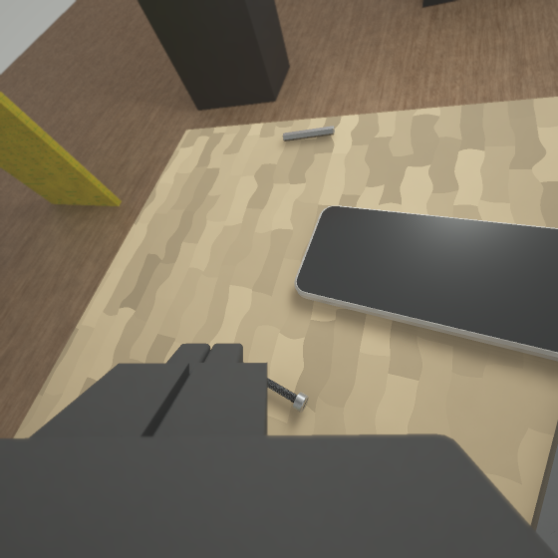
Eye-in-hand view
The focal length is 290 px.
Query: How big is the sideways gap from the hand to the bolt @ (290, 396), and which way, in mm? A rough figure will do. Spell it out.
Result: right by thirty-six millimetres
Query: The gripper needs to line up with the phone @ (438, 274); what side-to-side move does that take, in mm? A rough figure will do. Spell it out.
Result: right by one hundred twenty-one millimetres
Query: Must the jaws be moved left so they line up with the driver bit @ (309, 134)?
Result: no
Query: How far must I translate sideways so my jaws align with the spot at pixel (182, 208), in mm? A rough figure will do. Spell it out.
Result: left by fifty-seven millimetres
